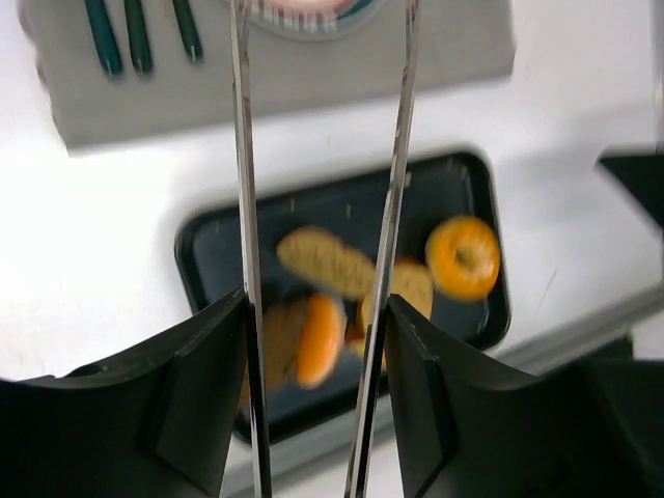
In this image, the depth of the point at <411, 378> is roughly 9.3 cm.
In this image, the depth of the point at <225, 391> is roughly 11.5 cm.
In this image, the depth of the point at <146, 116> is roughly 33.2 cm.
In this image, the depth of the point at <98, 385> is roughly 6.0 cm.
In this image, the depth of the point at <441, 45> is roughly 41.7 cm.
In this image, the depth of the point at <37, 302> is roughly 32.5 cm.
